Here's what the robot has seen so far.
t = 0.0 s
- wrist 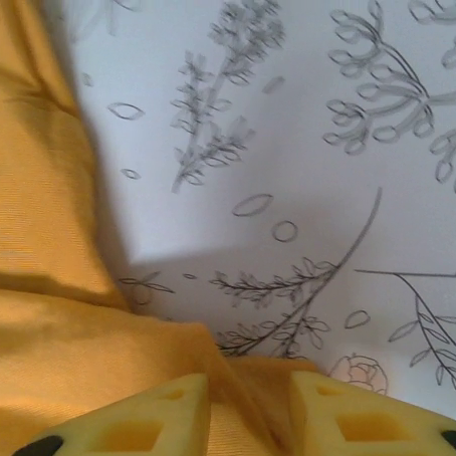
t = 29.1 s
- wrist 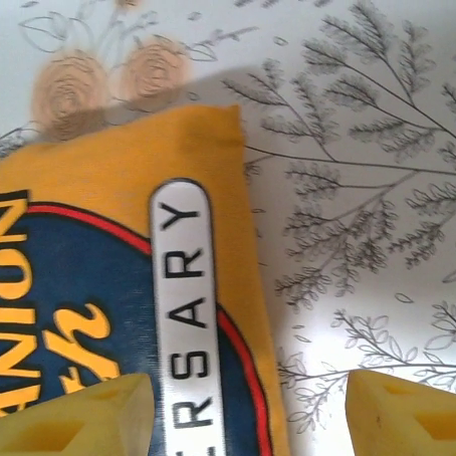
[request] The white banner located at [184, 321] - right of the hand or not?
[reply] No
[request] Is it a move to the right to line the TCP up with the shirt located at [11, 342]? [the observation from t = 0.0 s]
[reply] No
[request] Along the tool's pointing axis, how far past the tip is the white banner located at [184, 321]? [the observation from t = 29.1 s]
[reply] Approx. 0.026 m
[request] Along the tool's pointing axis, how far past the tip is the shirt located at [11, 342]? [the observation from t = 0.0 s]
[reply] Approx. 0.027 m
